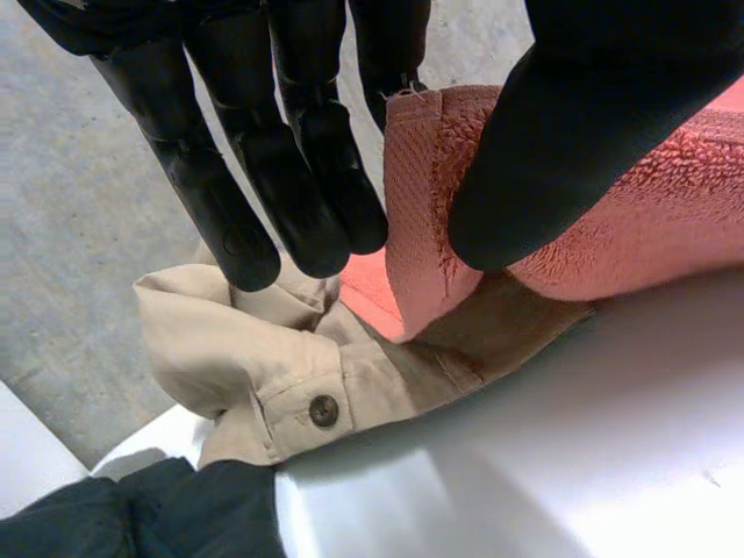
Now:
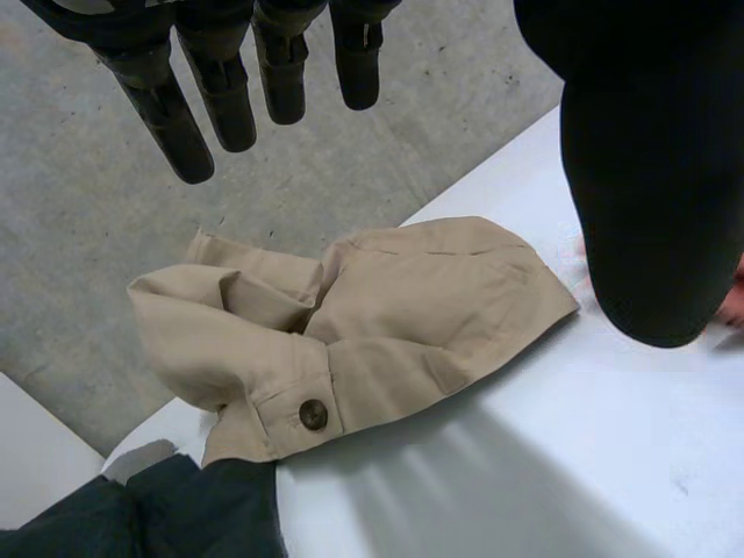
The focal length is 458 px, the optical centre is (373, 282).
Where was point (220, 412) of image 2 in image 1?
[217, 418]
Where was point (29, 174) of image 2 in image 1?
[45, 175]
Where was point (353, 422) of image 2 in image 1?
[365, 419]
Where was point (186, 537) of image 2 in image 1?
[180, 536]
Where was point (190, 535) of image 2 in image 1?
[184, 534]
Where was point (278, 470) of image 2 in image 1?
[278, 475]
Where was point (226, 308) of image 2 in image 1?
[234, 306]
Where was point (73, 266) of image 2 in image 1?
[78, 269]
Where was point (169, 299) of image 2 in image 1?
[177, 295]
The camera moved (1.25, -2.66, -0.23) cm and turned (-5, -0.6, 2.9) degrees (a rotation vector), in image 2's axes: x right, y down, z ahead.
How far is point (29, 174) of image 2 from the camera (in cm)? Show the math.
In image 1: (45, 175)
Lens distortion: small
With the camera's turn undone = (45, 175) rotated by (5, 0.6, -2.9) degrees = (39, 150)
Disparity in y = 150 - 174 = -24 px
Pixels from centre = 150 - 282 = -132 px
Depth = (focal length · move down - pixels from centre · move ahead) / disparity = (458 · (-2.66) - (-132) · (-0.23)) / (-24) = (-1218.28 - 30.36) / (-24) = -1248.64 / (-24) = 52.0 cm
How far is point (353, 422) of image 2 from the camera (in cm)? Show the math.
In image 1: (365, 419)
Lens distortion: small
With the camera's turn undone = (365, 419) rotated by (5, 0.6, -2.9) degrees = (376, 377)
Disparity in y = 377 - 422 = -45 px
Pixels from centre = 377 - 282 = 95 px
Depth = (focal length · move down - pixels from centre · move ahead) / disparity = (458 · (-2.66) - 95 · (-0.23)) / (-45) = (-1218.28 - (-21.85)) / (-45) = -1196.43 / (-45) = 26.6 cm
